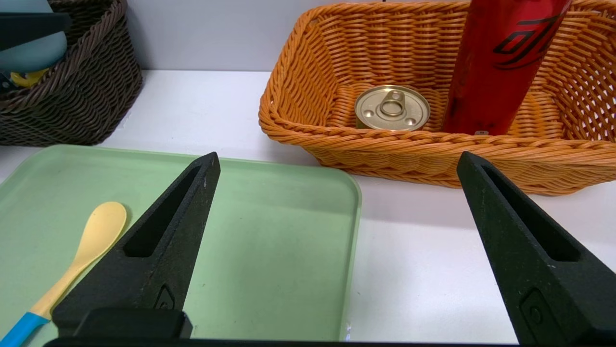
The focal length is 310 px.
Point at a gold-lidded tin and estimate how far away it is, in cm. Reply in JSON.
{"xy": [392, 107], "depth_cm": 28.2}
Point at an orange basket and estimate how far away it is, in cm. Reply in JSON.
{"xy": [360, 46], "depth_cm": 34.2}
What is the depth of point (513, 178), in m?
0.243
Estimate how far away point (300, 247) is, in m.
0.258
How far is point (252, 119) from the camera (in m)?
0.366
